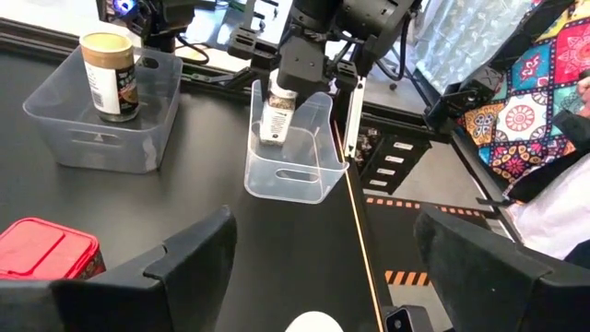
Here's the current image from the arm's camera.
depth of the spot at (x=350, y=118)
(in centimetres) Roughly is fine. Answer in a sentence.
The distance between the lens and the spot at (x=350, y=118) is 57cm.

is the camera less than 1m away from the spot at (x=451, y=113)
yes

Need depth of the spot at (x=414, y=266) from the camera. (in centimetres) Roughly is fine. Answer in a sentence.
Relative to the camera, the spot at (x=414, y=266) sits at a depth of 146cm.

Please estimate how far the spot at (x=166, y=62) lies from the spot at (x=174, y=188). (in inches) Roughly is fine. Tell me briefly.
Straight-line distance, the spot at (x=166, y=62) to the spot at (x=174, y=188): 9in.

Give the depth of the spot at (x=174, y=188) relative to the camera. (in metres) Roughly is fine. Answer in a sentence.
The range from the camera to the spot at (x=174, y=188) is 0.39m.

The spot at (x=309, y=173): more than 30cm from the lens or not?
yes

